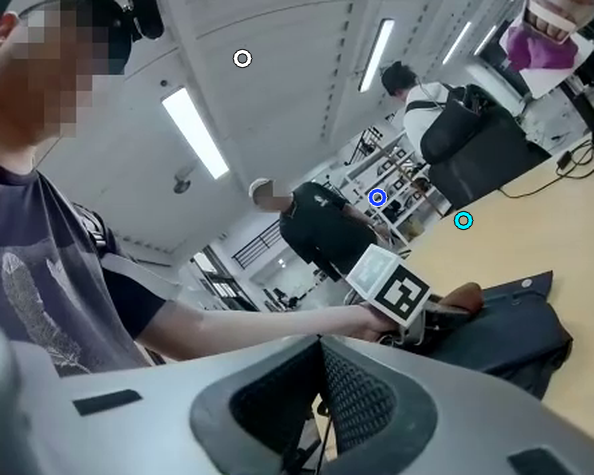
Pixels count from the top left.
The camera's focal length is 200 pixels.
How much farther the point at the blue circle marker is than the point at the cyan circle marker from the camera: 267 cm.
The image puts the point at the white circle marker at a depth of 159 cm.
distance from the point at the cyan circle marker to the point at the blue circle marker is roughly 284 cm
